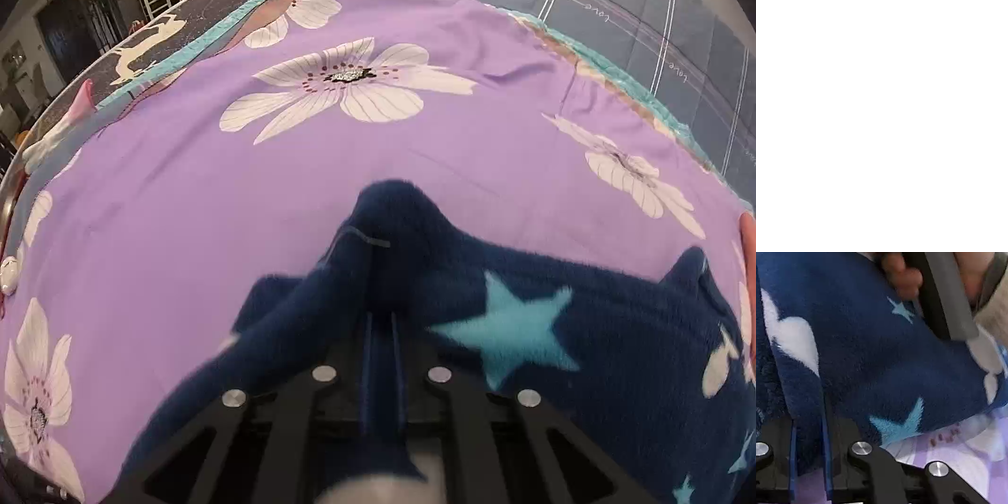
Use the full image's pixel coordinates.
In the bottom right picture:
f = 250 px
Can you measure the spot at pixel [979, 371] to the navy fleece garment seen at [854, 336], in inches? approximately 5.2 inches
As seen in the photo, which lies farther from the camera: the spot at pixel [793, 269] or the spot at pixel [979, 371]? the spot at pixel [979, 371]
I need to know which of the navy fleece garment seen at [854, 336] and the spot at pixel [870, 490] is farther from the camera. the navy fleece garment seen at [854, 336]
Give me the depth of the spot at pixel [758, 462]. [inches] approximately 2.6 inches
How far is the spot at pixel [1006, 259] from where the picture was taken, in inches? approximately 6.8 inches
the spot at pixel [888, 382] or the spot at pixel [982, 364] nearer to camera the spot at pixel [888, 382]
So how far is the spot at pixel [1006, 259] from the spot at pixel [870, 490], in inches? approximately 7.7 inches
